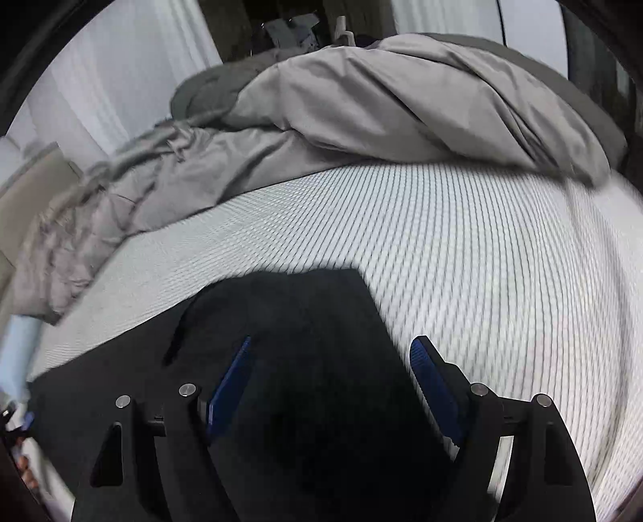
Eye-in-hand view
**Is a mattress visible? True or false?**
true

**How far off is the spot at (x=466, y=339) from whoever took this picture?**
15.5 cm, roughly.

